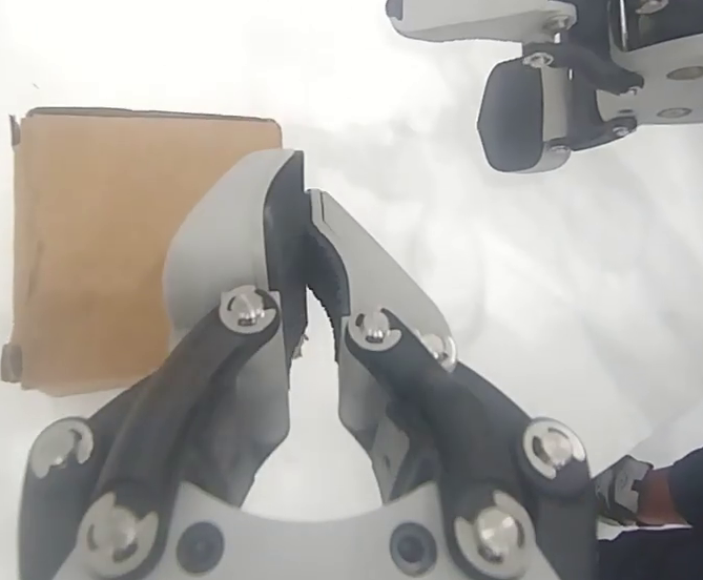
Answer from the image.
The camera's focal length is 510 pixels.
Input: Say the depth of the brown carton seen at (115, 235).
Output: 5.2 in
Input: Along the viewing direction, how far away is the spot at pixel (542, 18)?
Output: 5.5 in
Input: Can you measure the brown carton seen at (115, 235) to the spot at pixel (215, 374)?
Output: 2.9 in
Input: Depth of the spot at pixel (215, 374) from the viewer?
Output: 3.2 in
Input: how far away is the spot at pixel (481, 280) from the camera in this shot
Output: 11.3 in
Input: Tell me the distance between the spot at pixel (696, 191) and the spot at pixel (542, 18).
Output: 11.6 in
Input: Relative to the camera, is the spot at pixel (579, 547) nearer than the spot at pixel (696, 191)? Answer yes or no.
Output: Yes
